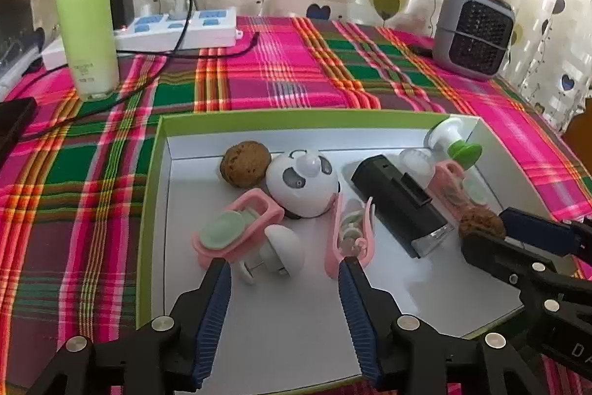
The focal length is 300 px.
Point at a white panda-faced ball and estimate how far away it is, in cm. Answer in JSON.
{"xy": [302, 181], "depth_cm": 16.0}
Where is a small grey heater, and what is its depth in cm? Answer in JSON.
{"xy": [475, 21], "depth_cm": 28.8}
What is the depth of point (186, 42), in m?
0.297
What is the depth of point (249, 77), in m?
0.266
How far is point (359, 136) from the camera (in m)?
0.197
